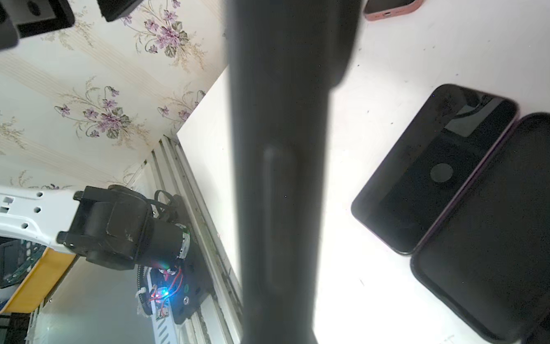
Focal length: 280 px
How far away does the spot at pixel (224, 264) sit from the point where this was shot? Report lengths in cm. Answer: Estimated at 36.3 cm.
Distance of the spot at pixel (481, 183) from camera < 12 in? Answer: yes
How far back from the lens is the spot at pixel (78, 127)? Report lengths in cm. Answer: That's 56.9 cm.
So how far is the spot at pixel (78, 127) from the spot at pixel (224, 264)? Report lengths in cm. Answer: Around 44.5 cm, point to point.
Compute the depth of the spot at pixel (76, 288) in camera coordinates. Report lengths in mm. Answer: The depth is 612 mm.
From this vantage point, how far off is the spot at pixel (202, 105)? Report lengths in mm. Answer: Maybe 585 mm.
